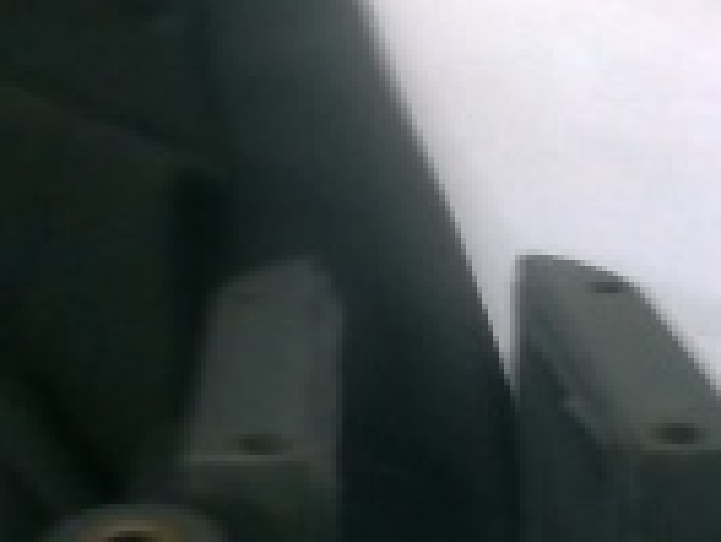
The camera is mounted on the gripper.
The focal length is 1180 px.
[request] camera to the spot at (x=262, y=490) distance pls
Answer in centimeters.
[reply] 7.5 cm.
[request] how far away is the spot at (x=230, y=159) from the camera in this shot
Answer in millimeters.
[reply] 158 mm.
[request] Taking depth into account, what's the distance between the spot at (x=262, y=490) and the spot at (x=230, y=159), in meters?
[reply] 0.089 m.
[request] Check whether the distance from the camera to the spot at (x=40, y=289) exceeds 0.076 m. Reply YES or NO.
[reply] YES.
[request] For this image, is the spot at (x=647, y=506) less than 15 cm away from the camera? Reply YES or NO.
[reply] YES.
